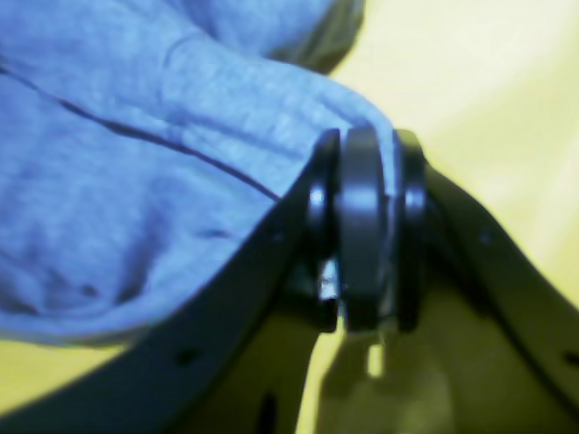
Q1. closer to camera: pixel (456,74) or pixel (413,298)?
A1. pixel (413,298)

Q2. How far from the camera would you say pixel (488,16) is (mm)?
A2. 205

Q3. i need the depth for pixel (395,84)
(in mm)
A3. 205

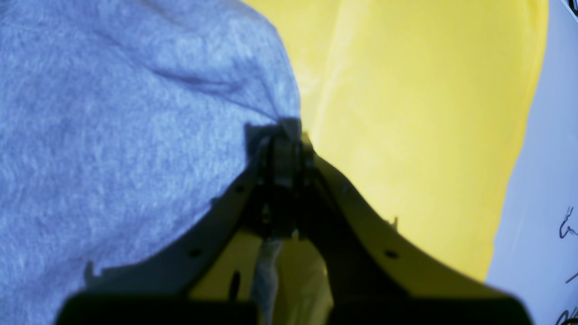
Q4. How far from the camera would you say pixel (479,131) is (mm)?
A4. 229

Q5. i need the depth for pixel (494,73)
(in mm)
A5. 232

